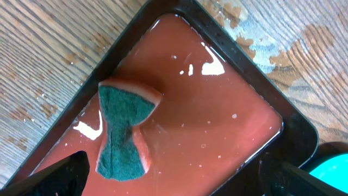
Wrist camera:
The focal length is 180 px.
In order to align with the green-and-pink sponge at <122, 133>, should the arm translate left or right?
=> Left
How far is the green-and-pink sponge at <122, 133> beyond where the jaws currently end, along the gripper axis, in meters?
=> About 0.053 m
